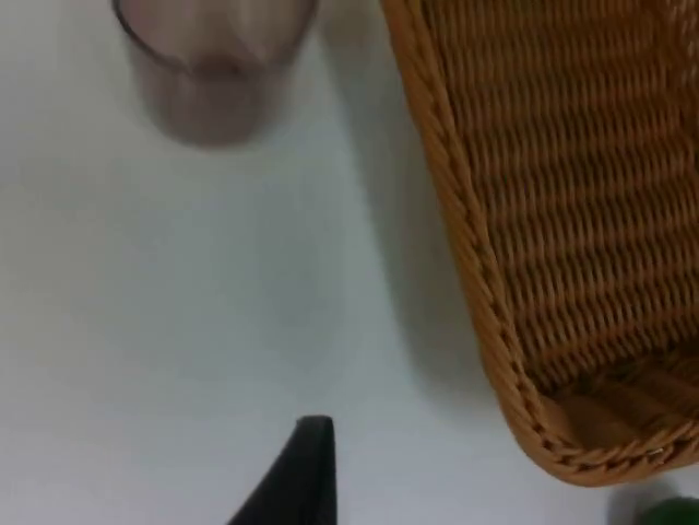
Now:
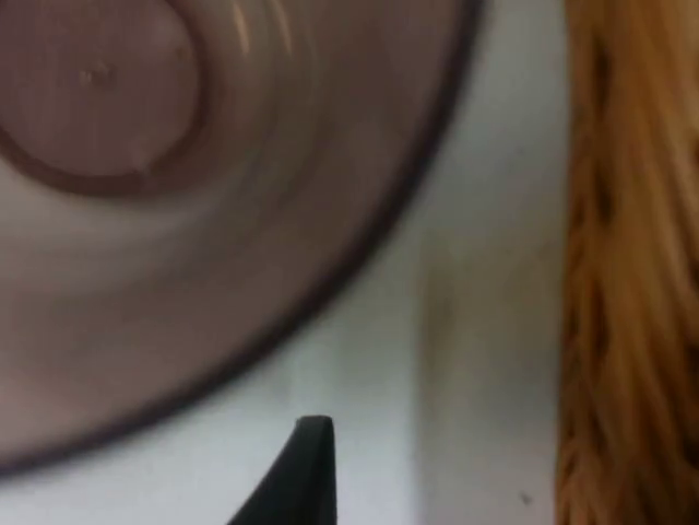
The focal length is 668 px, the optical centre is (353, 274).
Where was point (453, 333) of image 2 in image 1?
[381, 151]
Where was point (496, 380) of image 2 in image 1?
[408, 171]
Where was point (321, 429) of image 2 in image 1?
on the gripper
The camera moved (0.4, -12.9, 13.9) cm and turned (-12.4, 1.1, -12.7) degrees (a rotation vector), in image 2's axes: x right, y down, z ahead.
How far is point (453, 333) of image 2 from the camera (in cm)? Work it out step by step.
In image 1: (381, 151)
Lens distortion: small
Corrected for the turn = (381, 151) rotated by (12.4, -1.1, 12.7) degrees = (414, 3)
Parallax in y = 3 − 333 = -330 px
Pixels from centre = 3 − 274 = -271 px
Depth = (focal length × move down − pixels from centre × move ahead) ÷ parallax = (668 × (-12.9) − (-271) × 13.9) ÷ (-330) = (-8617.2 − (-3766.9)) ÷ (-330) = -4850.3 ÷ (-330) = 14.7 cm
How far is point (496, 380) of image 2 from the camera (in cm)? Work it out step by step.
In image 1: (408, 171)
Lens distortion: small
Corrected for the turn = (408, 171) rotated by (12.4, -1.1, 12.7) degrees = (437, 31)
Parallax in y = 31 − 380 = -349 px
Pixels from centre = 31 − 274 = -243 px
Depth = (focal length × move down − pixels from centre × move ahead) ÷ parallax = (668 × (-12.9) − (-243) × 13.9) ÷ (-349) = (-8617.2 − (-3377.7)) ÷ (-349) = -5239.5 ÷ (-349) = 15.0 cm
